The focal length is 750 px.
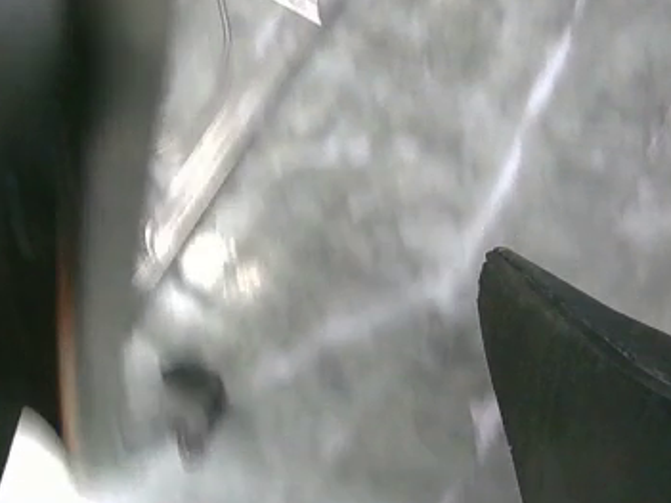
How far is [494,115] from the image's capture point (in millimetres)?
246

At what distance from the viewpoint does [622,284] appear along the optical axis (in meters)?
0.24

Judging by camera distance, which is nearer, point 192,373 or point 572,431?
point 572,431

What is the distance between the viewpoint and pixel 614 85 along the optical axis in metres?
0.25

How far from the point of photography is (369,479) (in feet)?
0.76

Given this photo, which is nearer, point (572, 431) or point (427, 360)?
point (572, 431)

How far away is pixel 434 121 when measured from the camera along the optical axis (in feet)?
0.80

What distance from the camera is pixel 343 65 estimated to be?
245 mm

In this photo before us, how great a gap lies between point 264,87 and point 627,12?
0.411 feet

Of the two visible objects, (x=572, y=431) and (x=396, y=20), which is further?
(x=396, y=20)

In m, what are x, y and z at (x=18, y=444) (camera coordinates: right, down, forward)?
(-0.096, 0.058, 0.226)

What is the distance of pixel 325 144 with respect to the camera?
0.794ft

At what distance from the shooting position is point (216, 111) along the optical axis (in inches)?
9.49

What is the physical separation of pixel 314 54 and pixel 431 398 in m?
0.12

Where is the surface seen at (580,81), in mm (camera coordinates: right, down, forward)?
(81, -56, 249)

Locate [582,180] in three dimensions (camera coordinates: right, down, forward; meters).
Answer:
(0.079, -0.023, 0.245)

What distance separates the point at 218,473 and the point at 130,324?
5.2 cm

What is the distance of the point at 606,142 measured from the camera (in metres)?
0.25

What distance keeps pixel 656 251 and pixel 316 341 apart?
4.36 inches

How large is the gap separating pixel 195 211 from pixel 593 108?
134 mm

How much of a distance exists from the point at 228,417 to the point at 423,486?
6.1 cm
